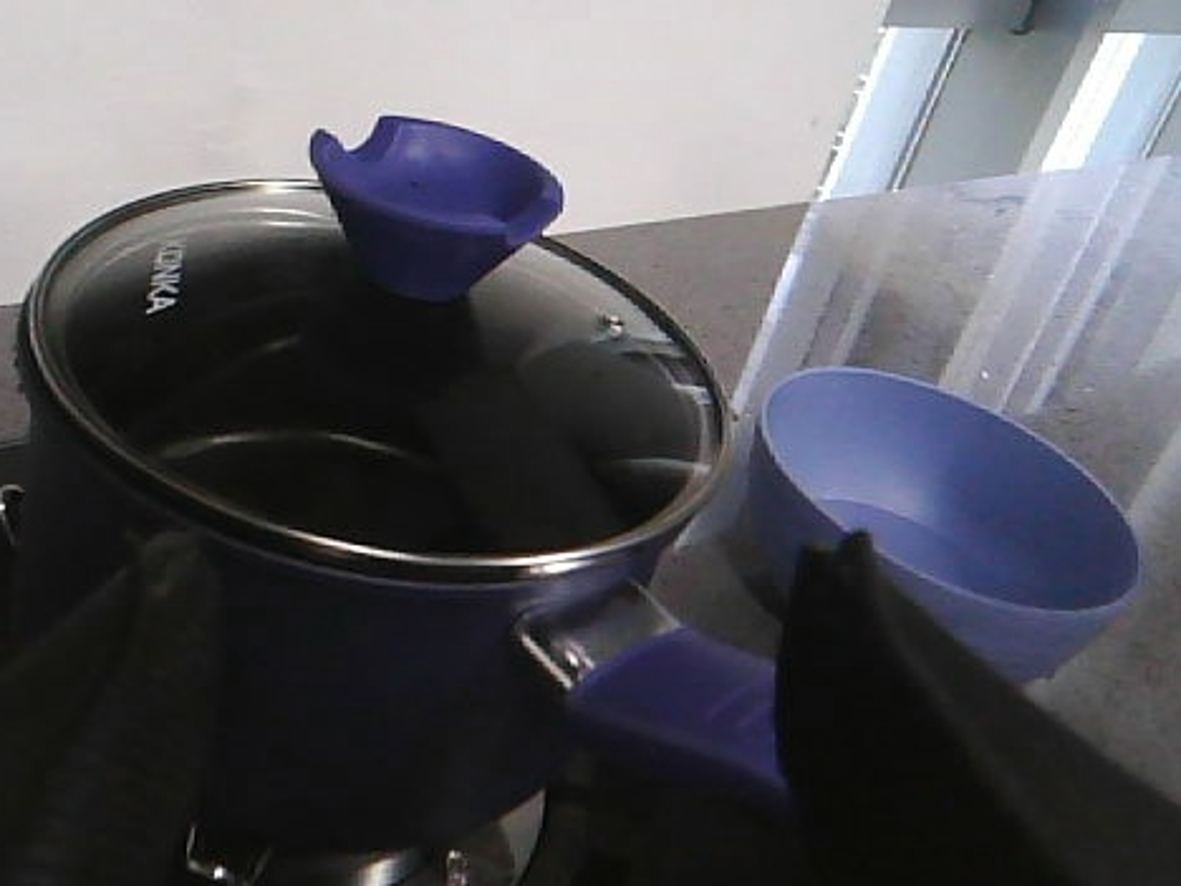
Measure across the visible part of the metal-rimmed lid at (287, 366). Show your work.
True size ≈ 15.7 cm
Opposite edges: (26, 304), (718, 470)
Size in pixels = √((718 − 26)² + (470 − 304)²) = 712 px
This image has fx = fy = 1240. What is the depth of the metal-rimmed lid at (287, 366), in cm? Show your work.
Depth = focal length × true size / size in pixels = 1240 × 15.7 / 712 = 27.3 cm
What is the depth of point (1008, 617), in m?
0.40
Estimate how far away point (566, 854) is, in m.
0.34
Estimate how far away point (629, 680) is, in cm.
24.1
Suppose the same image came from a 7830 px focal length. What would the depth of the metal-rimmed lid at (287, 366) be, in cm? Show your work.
Depth = focal length × true size / size in pixels = 7830 × 15.7 / 712 = 172.7 cm
